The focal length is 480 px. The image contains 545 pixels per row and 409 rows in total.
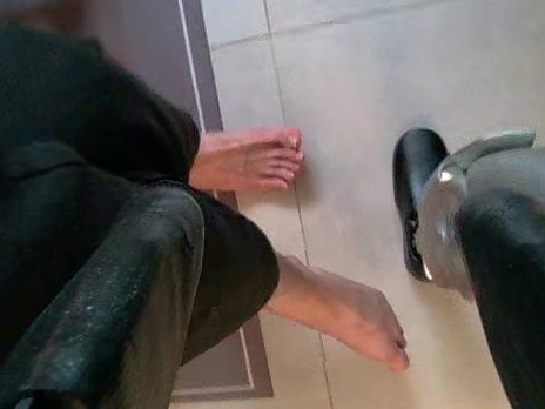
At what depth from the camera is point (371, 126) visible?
61.6cm

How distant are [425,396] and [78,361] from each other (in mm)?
706

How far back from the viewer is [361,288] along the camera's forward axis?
1.614ft

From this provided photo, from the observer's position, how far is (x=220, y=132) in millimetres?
640

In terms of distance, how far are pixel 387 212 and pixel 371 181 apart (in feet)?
0.15

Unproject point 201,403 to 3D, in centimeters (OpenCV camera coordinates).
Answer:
(-10.9, 30.8, 75.6)

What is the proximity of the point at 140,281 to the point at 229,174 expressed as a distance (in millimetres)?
574

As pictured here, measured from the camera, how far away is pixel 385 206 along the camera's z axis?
0.63 m

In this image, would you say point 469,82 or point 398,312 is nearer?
point 469,82

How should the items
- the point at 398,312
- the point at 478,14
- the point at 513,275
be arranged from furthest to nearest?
the point at 398,312
the point at 478,14
the point at 513,275

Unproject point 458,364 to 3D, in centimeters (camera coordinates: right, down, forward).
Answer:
(25.8, 22.2, 65.4)

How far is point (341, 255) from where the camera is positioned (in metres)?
0.66

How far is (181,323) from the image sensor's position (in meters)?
0.09

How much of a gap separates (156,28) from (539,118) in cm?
51.3

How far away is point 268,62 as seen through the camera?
63.4cm

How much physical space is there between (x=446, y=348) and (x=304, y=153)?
332 mm

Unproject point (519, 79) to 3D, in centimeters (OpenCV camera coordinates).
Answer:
(30.2, -15.3, 56.3)

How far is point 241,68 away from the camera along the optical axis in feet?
2.11

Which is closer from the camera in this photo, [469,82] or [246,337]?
[469,82]

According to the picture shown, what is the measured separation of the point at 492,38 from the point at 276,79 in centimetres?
27.5

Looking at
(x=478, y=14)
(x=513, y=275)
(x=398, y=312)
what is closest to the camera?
(x=513, y=275)

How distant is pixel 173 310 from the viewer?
0.08 metres

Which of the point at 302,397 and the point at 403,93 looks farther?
the point at 302,397
